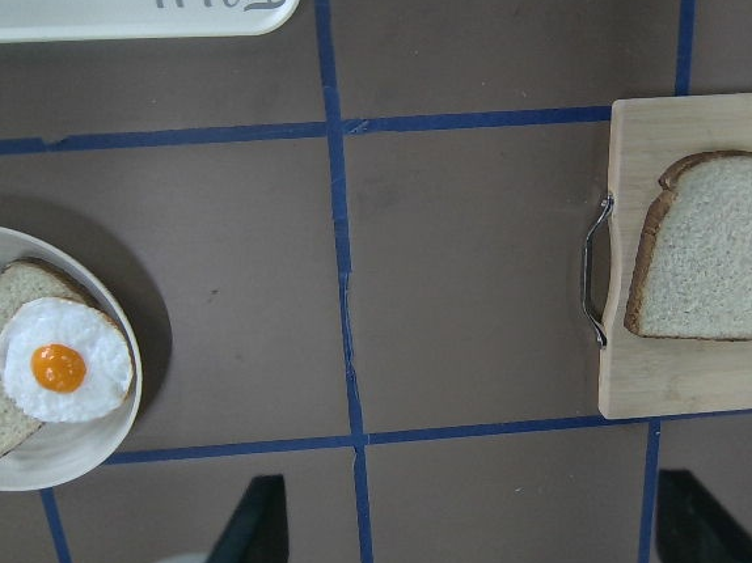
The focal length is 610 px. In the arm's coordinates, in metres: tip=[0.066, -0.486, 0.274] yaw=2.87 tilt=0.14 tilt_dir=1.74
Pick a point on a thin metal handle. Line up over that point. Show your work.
Thin metal handle: pixel (607, 206)
Where the gripper would land: (414, 252)
Error right in the image ≈ 0.135 m
Error up in the image ≈ 0.030 m
Image right, in the arm's axes = (cos(yaw), sin(yaw)) = (cos(2.87), sin(2.87)) = (-0.963, 0.268)
Image up, in the arm's axes = (-sin(yaw), cos(yaw)) = (-0.268, -0.963)
Move = error right × image right + error up × image up = 0.135 × (-0.963, 0.268) + 0.030 × (-0.268, -0.963) = (-0.138, 0.007) m
Goal = tip + move = (0.066, -0.486) + (-0.138, 0.007) = (-0.072, -0.479) m
Distance to move = √((-0.138)² + 0.007²) = 0.138 m
Lined up before the move (within 0.02 m)? 0.138 ≥ 0.02, so no
